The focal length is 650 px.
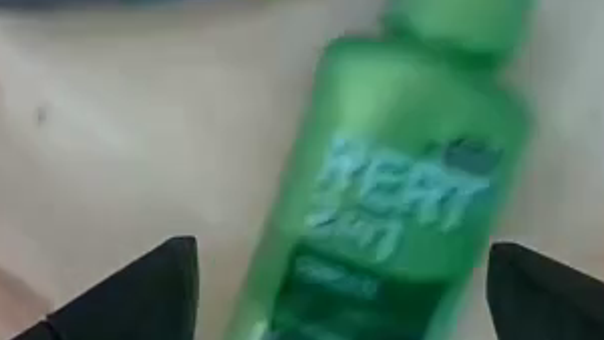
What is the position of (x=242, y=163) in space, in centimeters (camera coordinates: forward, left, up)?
(14.2, 1.3, 0.1)

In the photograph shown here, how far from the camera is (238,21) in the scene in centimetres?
13.9

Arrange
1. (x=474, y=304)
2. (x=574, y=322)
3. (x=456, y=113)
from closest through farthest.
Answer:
(x=574, y=322) → (x=456, y=113) → (x=474, y=304)

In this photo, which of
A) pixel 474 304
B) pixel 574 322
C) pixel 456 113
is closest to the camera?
pixel 574 322

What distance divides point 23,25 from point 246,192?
0.212 feet

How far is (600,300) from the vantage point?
8.3cm

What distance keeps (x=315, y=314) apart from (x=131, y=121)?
6.3cm

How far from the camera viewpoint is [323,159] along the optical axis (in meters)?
0.11

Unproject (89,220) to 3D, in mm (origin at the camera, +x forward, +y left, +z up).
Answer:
(149, 49, -11)

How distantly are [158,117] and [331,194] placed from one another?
5.3 cm

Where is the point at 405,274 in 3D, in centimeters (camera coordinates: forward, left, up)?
(10.9, -1.7, -1.7)

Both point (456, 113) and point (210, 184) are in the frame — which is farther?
point (210, 184)

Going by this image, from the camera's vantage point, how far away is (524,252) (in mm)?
102

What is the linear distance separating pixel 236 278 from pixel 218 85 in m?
0.04

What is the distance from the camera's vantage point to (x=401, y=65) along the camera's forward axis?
0.11 meters

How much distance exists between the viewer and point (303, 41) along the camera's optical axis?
0.14m

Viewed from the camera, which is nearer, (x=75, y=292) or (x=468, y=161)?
(x=468, y=161)

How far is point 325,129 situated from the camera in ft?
0.36

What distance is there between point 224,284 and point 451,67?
7.1 centimetres

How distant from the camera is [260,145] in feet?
0.46

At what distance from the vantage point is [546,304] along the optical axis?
0.09 metres

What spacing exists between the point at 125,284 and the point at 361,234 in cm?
4.1

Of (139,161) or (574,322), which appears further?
(139,161)
